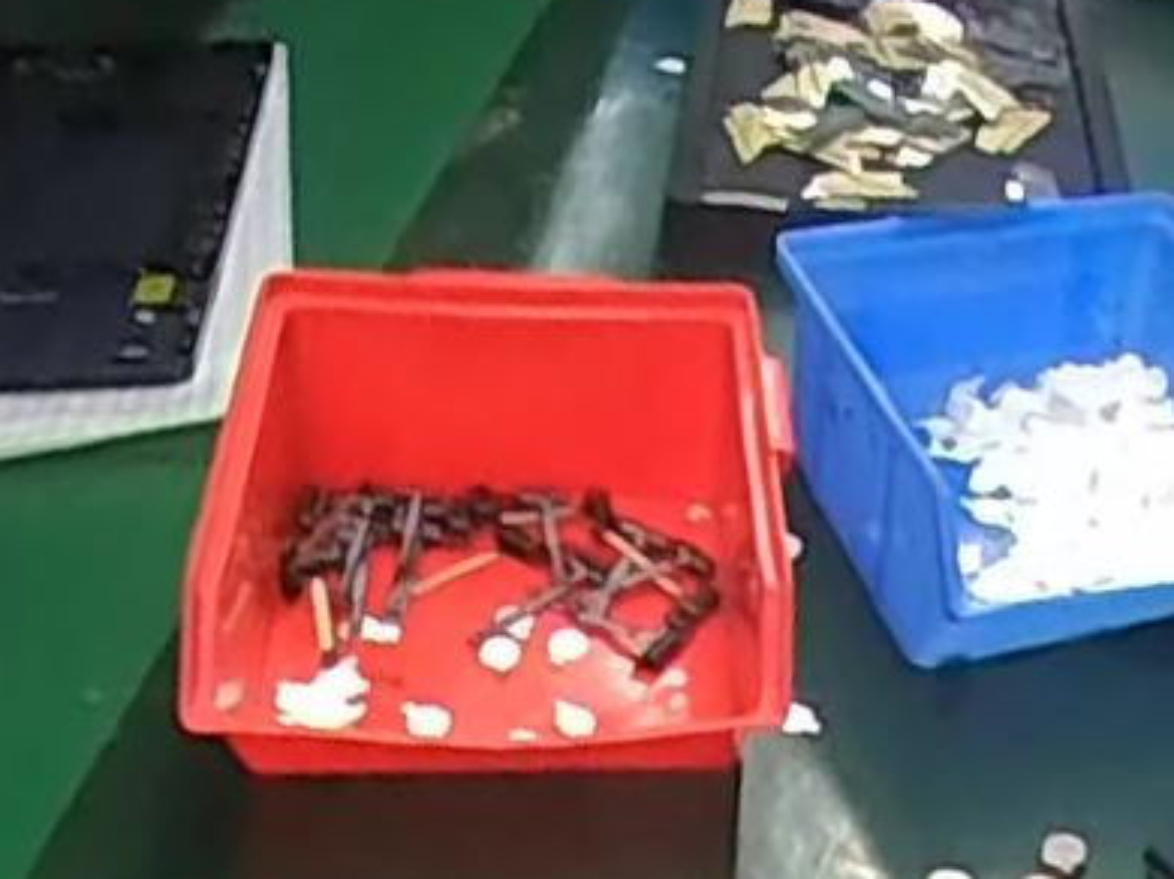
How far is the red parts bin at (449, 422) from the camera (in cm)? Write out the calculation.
Edges: (184, 556), (795, 556)
Physical size ≈ 14.2 cm
Size in pixels = 795 − 184 = 611 px
Focal length ≈ 1890 px
Depth = focal length × physical size / size in pixels = 1890 × 14.2 / 611 = 43.9 cm
